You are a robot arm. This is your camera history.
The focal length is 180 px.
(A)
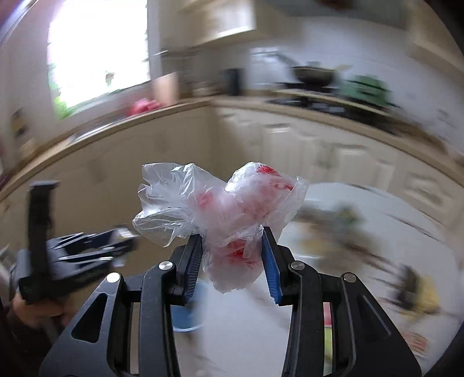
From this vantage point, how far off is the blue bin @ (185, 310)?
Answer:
18 centimetres.
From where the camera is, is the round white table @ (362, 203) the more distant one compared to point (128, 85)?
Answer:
No.
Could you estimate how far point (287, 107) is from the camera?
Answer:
80 centimetres.
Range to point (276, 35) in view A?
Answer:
107 centimetres.
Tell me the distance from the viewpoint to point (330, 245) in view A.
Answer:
24 centimetres.
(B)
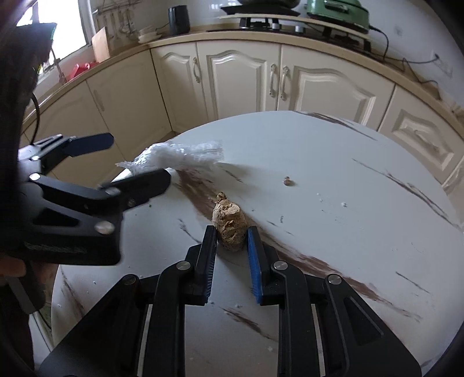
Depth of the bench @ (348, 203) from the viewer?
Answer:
14 centimetres.
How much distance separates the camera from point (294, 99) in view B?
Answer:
60 centimetres.
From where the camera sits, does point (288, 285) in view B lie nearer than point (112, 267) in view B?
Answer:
Yes.
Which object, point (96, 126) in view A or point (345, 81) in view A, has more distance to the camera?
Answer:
Point (96, 126) in view A.
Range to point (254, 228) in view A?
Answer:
11 centimetres.
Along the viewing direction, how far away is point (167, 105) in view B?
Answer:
112 centimetres.
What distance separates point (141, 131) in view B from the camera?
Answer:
107 centimetres.
